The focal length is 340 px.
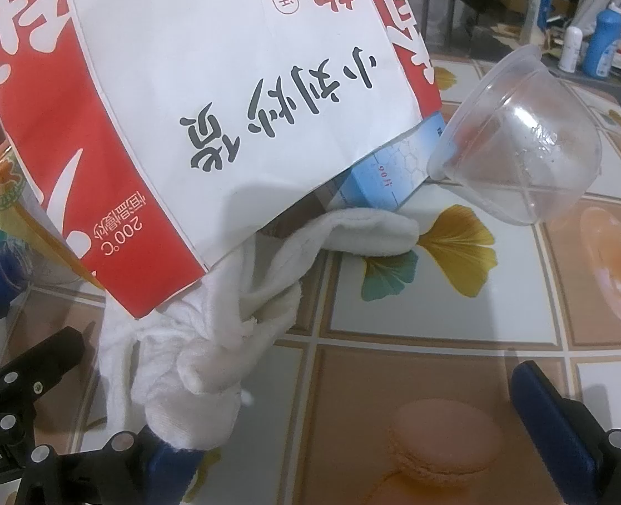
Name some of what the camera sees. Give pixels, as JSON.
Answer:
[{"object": "clear plastic cup", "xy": [526, 138]}, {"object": "blue box", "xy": [392, 172]}]

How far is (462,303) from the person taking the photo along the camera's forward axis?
5.23 inches

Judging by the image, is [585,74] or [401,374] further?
[585,74]

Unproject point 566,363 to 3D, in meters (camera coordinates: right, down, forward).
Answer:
(0.103, 0.045, 0.104)

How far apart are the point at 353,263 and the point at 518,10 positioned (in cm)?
122.7

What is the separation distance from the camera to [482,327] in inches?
4.87

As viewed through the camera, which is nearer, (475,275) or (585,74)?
(475,275)

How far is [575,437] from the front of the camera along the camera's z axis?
0.180 feet

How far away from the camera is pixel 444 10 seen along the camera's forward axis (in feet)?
4.747

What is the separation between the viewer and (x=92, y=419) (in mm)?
127

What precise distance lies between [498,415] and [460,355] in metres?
0.029

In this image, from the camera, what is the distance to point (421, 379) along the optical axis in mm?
117

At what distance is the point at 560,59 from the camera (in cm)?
44.0

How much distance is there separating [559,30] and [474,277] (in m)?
0.784

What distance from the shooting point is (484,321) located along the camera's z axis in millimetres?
125

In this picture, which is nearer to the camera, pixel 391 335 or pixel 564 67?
pixel 391 335

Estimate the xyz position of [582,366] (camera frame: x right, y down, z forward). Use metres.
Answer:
(0.111, 0.046, 0.101)

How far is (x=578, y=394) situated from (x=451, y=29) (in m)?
2.063
